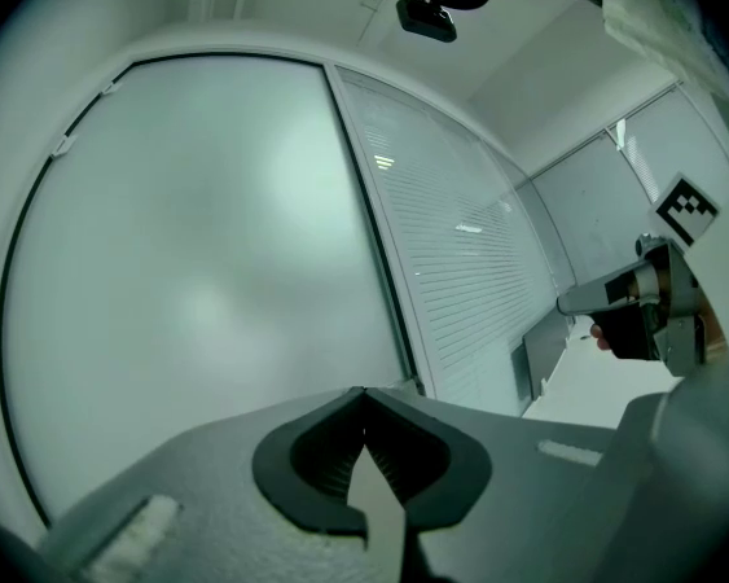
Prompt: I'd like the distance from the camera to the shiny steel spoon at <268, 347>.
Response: I'd need a view that shows the shiny steel spoon, and this one doesn't.

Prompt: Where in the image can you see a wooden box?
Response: I can't answer that: there isn't a wooden box in the photo.

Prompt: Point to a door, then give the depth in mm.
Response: <202, 264>, 255 mm

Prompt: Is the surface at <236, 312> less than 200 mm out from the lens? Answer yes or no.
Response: No.

